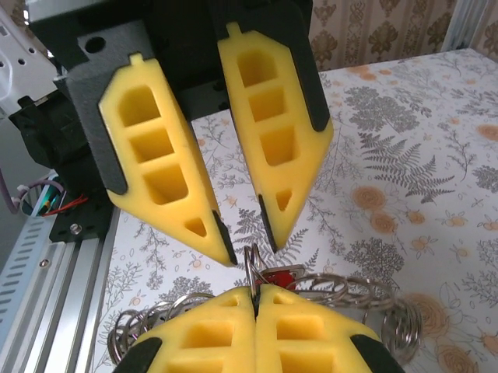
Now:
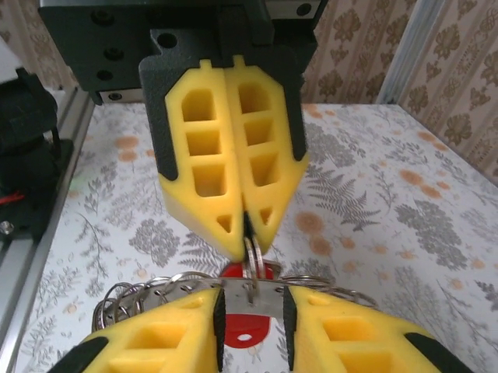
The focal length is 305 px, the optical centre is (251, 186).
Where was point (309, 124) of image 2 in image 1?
[361, 89]
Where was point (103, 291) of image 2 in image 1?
[163, 284]
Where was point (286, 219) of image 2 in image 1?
[342, 196]
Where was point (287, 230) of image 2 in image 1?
[344, 208]
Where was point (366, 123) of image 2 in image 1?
[430, 77]
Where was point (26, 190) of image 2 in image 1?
[88, 193]
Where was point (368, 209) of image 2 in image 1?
[438, 176]
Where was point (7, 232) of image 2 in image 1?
[77, 233]
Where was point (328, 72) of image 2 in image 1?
[379, 25]
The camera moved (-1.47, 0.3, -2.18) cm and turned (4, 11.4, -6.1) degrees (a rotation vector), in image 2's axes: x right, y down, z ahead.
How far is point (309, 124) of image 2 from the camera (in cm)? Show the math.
In image 1: (361, 89)
Lens distortion: small
With the camera's turn undone = (361, 89) rotated by (-4, -11.4, 6.1) degrees = (303, 125)
Shift in x = 303 - 309 = -6 px, too small to triangulate
Depth ~ 63.2 cm
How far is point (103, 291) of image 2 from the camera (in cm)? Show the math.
In image 1: (163, 284)
Lens distortion: small
With the camera's turn undone = (163, 284) rotated by (-4, -11.4, 6.1) degrees = (76, 303)
Shift in x = 76 - 103 = -27 px
Pixels from centre = 76 - 251 = -175 px
Depth = (focal length * move right - pixels from centre * move ahead) / shift = (305 * (-1.47) - (-175) * (-2.18)) / (-27) = (-448.35 - 381.5) / (-27) = -829.85 / (-27) = 30.7 cm
